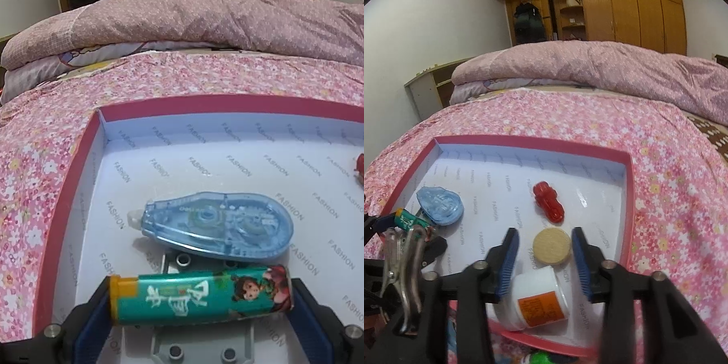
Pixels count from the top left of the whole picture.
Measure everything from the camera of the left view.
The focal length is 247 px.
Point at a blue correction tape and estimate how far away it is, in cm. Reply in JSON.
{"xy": [218, 227], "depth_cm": 12.1}
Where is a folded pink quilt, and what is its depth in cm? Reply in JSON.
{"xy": [232, 20], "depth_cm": 50.6}
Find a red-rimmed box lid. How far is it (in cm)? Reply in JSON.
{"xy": [62, 197], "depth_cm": 12.0}
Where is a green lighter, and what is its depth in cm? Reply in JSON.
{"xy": [200, 296], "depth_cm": 9.7}
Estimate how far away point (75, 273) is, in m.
0.123
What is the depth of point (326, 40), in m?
0.478
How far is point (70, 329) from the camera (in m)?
0.072
